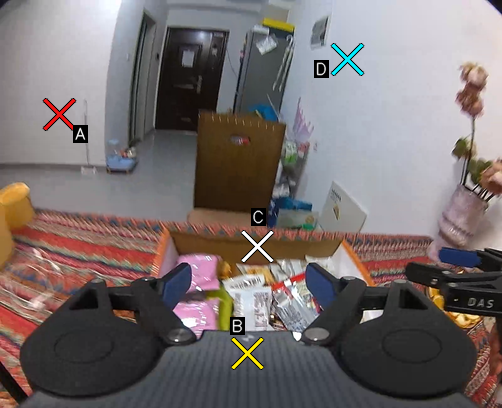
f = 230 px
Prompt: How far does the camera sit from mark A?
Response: 1.830 m

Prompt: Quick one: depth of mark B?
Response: 0.052 m

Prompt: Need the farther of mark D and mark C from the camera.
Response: mark D

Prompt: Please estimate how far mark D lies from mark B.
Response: 1.729 m

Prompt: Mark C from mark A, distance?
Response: 2.826 m

